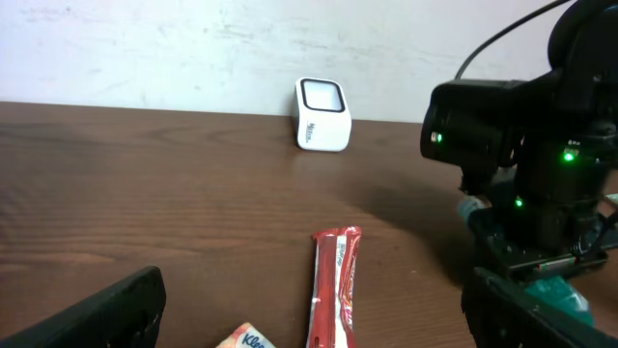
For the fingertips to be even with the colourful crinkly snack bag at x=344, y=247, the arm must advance 7.2 inches.
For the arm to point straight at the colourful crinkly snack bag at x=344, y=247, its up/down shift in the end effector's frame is 5.3 inches down.
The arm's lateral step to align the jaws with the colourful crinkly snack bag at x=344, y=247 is 1.3 inches right.
